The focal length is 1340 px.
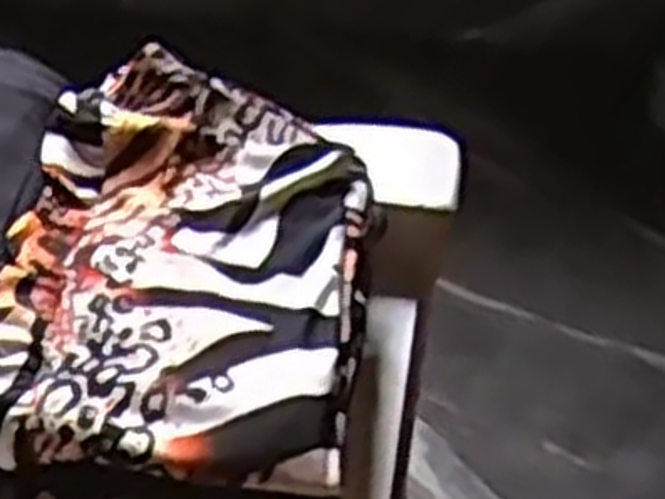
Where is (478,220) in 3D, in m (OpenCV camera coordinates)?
(0.171, -0.034, 1.616)

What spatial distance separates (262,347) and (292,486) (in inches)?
2.65

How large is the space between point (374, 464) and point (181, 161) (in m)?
0.174

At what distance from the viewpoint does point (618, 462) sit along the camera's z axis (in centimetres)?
135.5

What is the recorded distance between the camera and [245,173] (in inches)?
25.61

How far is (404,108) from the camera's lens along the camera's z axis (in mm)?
2076

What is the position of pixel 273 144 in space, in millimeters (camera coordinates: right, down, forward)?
(-29, -52, 666)

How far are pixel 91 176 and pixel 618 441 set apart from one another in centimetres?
87.8

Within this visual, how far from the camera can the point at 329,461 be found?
514 millimetres

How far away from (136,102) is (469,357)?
0.834 m

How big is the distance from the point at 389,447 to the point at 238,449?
0.181 metres

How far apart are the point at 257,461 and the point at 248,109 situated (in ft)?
0.746

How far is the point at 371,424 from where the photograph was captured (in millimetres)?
676

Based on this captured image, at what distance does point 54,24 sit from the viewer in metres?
2.046

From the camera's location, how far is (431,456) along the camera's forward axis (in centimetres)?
131.1

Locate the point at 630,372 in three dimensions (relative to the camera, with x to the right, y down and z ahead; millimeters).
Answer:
(320, 134, 1482)

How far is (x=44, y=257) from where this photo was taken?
0.572 metres

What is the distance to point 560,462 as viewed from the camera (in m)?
1.337
